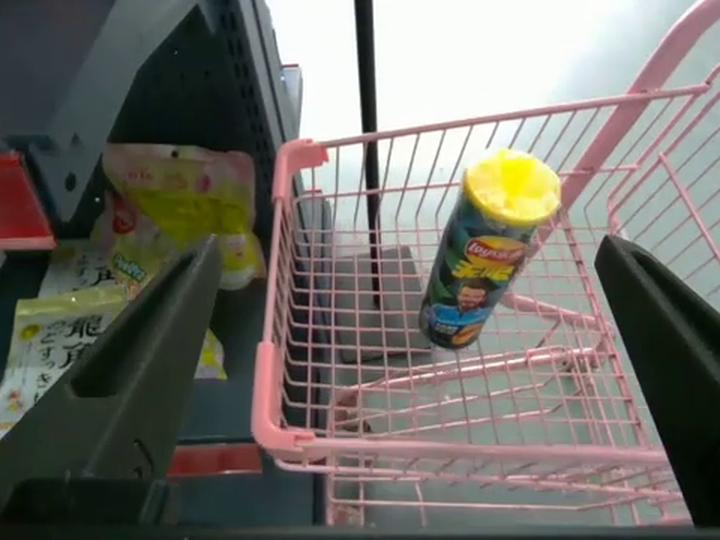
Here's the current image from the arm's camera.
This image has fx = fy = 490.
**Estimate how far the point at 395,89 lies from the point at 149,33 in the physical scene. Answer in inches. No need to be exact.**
62 inches

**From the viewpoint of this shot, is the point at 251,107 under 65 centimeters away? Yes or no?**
yes

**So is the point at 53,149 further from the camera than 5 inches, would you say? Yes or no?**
yes

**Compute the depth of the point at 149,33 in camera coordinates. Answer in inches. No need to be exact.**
10 inches

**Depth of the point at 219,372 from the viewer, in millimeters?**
522 millimeters

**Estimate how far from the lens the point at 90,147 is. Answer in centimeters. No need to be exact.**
21 centimeters

